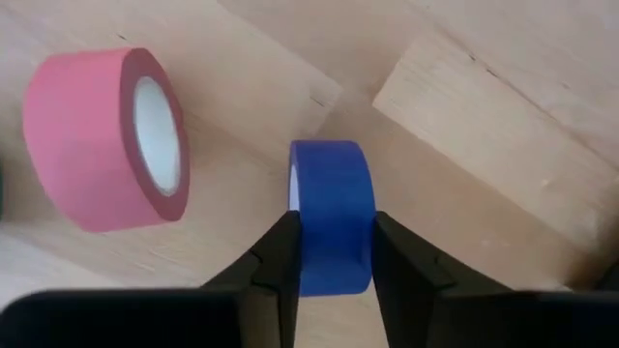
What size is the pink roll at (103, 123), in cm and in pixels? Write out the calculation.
Physical span ≈ 5.4 cm
Endpoints: (93, 51), (118, 229)
Span in the image = √((118 − 93)² + (229 − 51)²) = 180 px
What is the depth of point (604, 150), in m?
0.175
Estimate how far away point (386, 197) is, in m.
0.165
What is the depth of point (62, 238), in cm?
14.8
